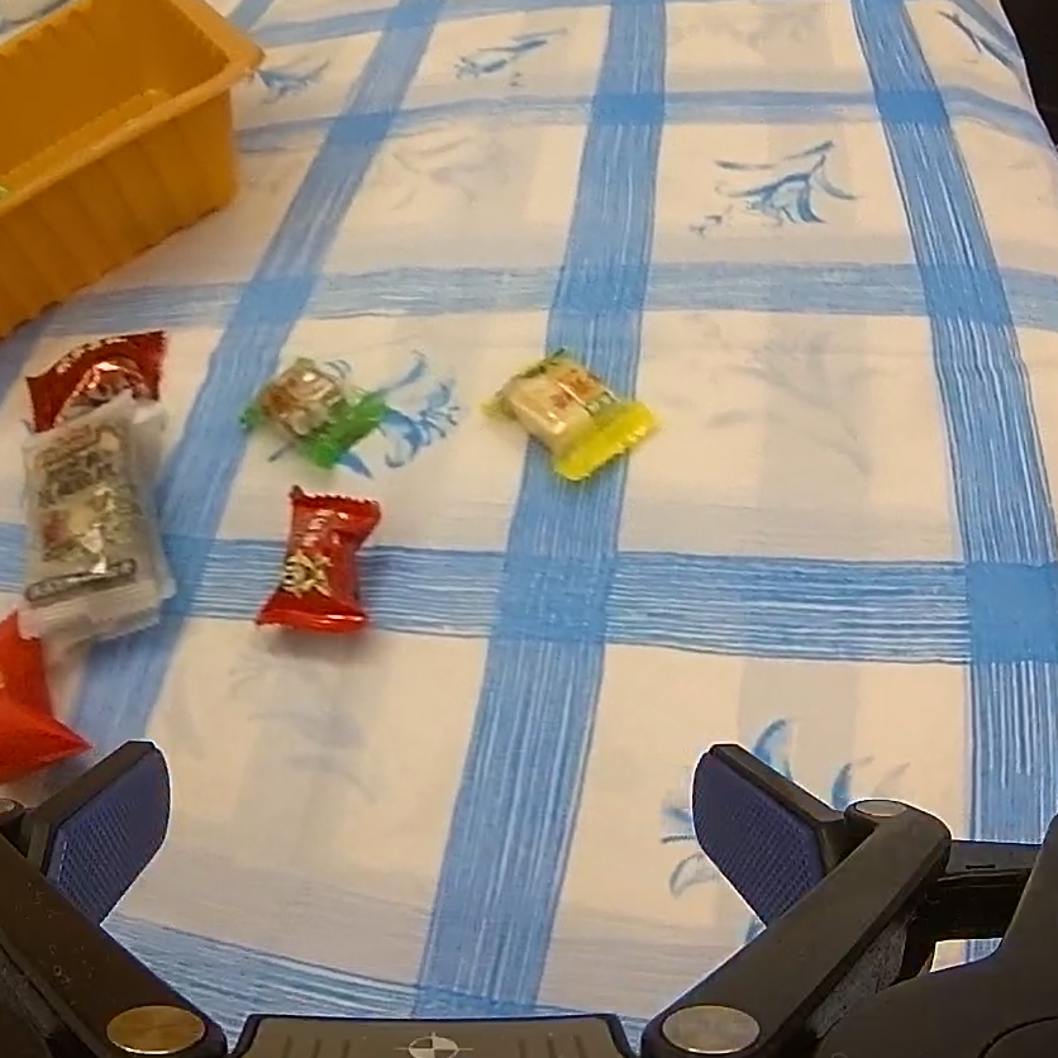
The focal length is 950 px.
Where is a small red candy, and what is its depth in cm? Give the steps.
Position in the image: (319, 565)
Edge pixels: (309, 633), (332, 494)
Span in the image = sqrt((332 - 309)^2 + (633 - 494)^2) = 141 px
True span ≈ 3.7 cm
Depth = focal length * true span / span in the image = 950 * 3.7 / 141 = 24.9 cm
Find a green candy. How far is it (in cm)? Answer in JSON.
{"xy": [308, 404], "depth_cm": 27.5}
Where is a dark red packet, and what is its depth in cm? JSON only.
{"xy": [95, 379], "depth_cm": 31.3}
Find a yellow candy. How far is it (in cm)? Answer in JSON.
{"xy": [572, 413], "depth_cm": 25.3}
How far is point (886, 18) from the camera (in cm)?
35.0
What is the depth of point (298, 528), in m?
0.245
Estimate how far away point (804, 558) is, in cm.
22.3
